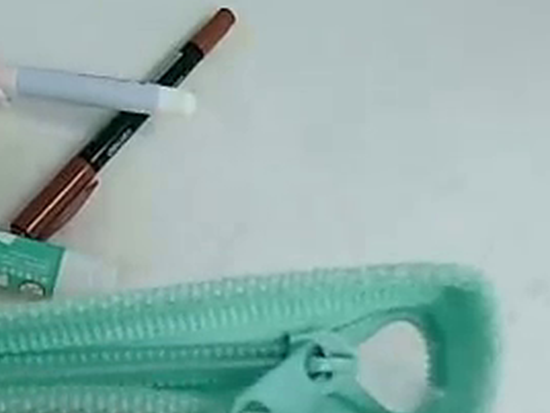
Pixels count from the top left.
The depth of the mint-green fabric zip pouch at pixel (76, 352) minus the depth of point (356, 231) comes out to -0.27 m.
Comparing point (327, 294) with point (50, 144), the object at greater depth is point (50, 144).
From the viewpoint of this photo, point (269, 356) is 0.13 m away.
